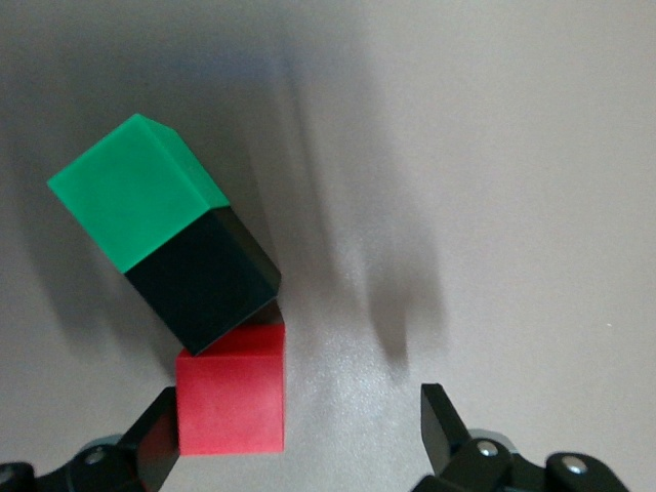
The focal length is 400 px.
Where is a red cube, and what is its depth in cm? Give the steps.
Pixel: (231, 401)
Endpoints: (177, 390), (284, 387)
Apparent size = √((284 - 177)² + (390 - 387)²) = 107 px
Real size ≈ 3.5 cm
Depth = focal length × real size / apparent size = 400 × 3.5 / 107 = 13.1 cm
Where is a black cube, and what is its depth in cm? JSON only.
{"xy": [205, 282], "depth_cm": 12.2}
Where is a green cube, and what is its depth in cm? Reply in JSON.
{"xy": [133, 196], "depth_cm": 11.7}
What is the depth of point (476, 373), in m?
0.171
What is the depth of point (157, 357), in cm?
16.0
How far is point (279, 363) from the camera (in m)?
0.130
